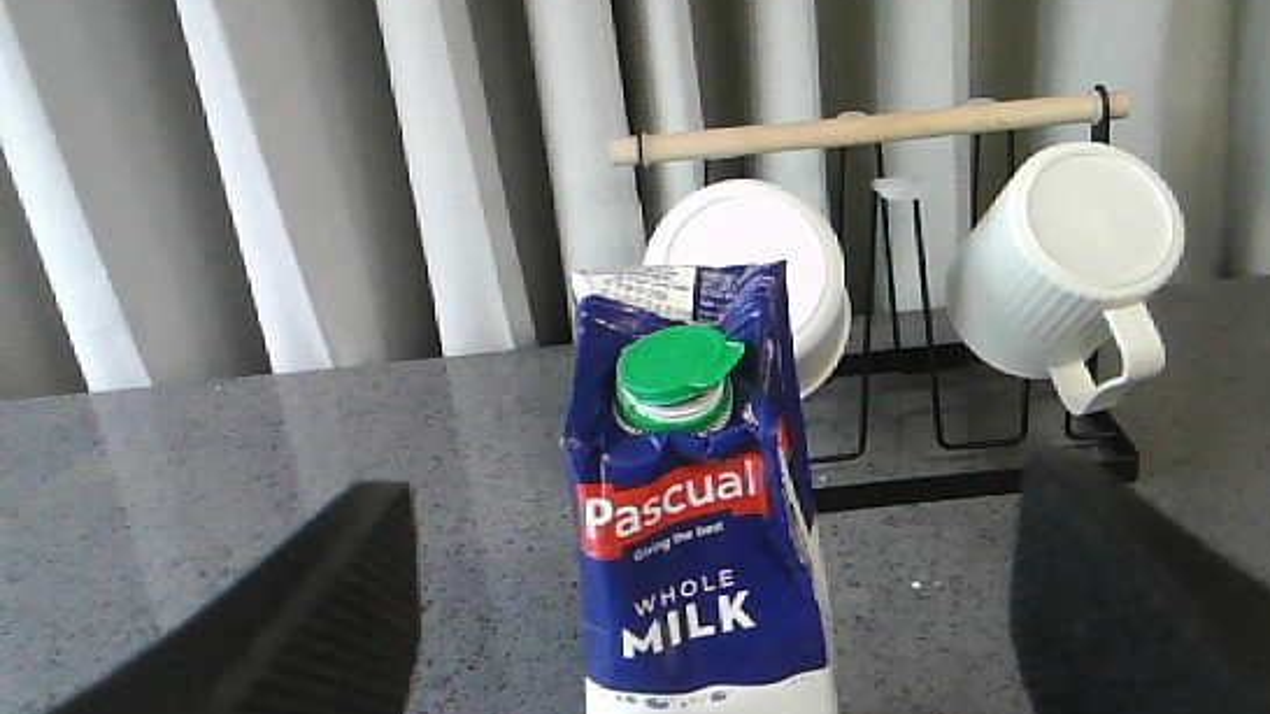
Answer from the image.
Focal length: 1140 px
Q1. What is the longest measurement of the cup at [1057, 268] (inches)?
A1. 4.5 inches.

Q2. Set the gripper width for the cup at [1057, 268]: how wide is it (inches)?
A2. 3.1 inches or so.

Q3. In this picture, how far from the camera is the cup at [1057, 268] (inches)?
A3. 18.3 inches.

